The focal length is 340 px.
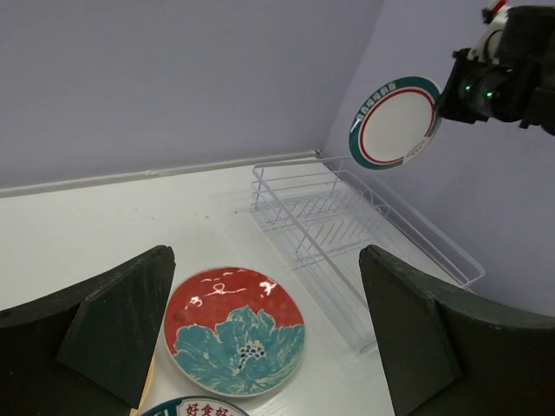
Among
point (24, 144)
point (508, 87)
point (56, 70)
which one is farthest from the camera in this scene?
point (24, 144)

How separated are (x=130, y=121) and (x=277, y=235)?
0.38m

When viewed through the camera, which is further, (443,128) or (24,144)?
(443,128)

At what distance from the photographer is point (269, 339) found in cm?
51.2

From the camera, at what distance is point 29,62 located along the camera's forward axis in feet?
1.70

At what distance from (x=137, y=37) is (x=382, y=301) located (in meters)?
0.64

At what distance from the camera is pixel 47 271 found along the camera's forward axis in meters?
0.50

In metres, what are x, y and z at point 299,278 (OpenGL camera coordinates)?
(0.037, -0.123, -0.639)

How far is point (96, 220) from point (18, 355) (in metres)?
0.60

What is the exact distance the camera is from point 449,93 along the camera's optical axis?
486 millimetres

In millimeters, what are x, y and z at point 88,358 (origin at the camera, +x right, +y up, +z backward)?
(-48, -37, -85)

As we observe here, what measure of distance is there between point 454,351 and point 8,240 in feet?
2.10

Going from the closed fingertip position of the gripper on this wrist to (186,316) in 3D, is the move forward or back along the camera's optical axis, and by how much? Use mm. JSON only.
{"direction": "forward", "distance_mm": 344}

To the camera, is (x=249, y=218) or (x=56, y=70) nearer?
(x=56, y=70)

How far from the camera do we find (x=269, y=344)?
0.51 meters

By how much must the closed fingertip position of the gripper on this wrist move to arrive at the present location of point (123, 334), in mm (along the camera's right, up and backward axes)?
(-42, -21, 46)

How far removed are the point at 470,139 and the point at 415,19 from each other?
31.2 cm

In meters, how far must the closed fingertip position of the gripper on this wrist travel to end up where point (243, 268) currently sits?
0.44

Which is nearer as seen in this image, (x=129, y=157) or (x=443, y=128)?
(x=129, y=157)

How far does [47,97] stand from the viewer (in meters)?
0.56

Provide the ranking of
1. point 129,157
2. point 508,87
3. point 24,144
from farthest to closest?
point 129,157
point 24,144
point 508,87

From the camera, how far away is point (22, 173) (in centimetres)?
61.9

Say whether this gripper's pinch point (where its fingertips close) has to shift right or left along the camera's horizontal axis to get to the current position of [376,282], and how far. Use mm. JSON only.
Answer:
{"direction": "right", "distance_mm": 42}

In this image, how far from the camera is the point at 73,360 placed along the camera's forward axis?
0.08 metres

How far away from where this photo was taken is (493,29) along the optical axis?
0.43 metres

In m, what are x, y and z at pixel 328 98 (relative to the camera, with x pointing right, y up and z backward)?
(0.137, 0.325, -0.958)

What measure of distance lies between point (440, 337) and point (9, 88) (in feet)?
2.23
